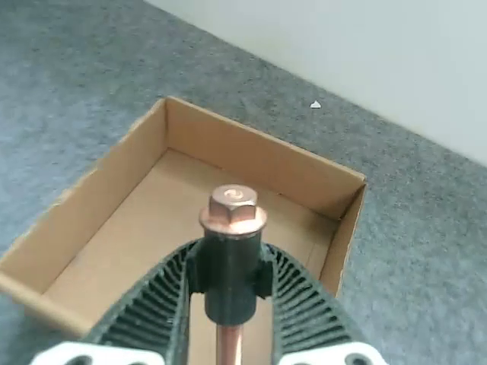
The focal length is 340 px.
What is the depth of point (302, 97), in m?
0.353
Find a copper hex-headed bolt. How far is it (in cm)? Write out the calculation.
Pixel: (232, 213)
Edge pixels: (232, 185), (232, 235)
Apparent size = 235 - 185 = 50 px
Real size ~ 1.6 cm
Depth = focal length * real size / apparent size = 340 * 1.6 / 50 = 10.9 cm
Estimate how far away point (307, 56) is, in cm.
35.6
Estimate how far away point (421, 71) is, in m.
0.307
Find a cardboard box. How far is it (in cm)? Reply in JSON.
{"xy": [131, 211], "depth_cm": 24.3}
